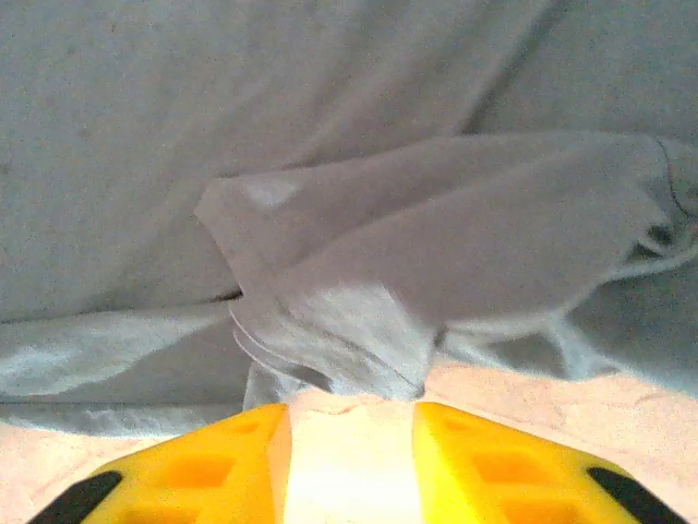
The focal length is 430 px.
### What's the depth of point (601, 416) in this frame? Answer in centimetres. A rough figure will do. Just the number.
19

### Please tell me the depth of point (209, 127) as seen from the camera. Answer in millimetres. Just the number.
253

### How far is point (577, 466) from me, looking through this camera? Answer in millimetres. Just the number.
64

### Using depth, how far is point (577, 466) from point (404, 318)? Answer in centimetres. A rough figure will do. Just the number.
9

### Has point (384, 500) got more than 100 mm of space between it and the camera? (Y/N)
Y

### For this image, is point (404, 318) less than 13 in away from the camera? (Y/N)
Y

